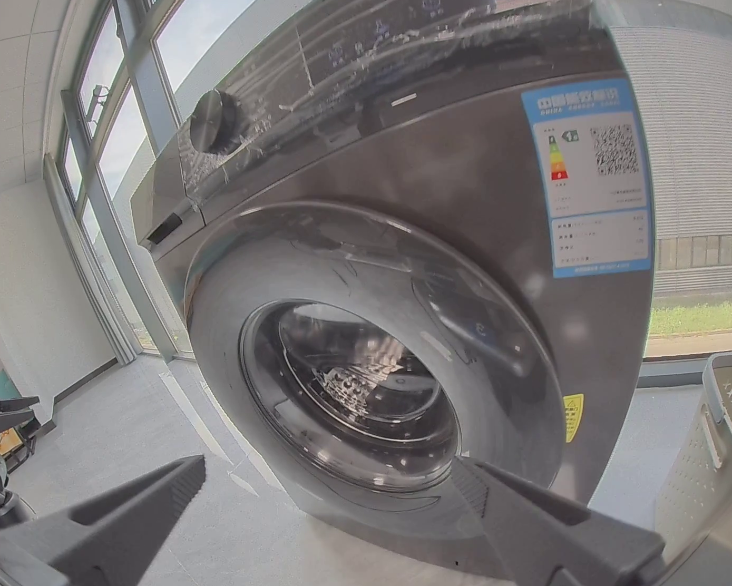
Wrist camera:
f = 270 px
camera proximity point (512, 241) vs point (74, 332):
point (512, 241)
point (523, 202) depth:
5.9 inches
nearer of point (474, 436) and point (262, 372):
point (474, 436)
camera-to-point (202, 401) distance:
50.7 inches
viewer distance to point (486, 134):
5.6 inches
